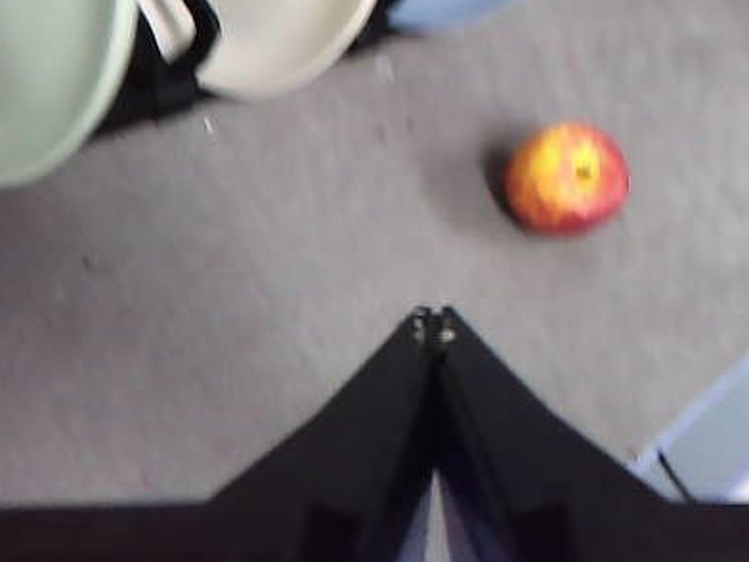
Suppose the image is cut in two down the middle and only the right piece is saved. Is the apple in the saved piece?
yes
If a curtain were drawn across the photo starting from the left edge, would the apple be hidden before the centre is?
no
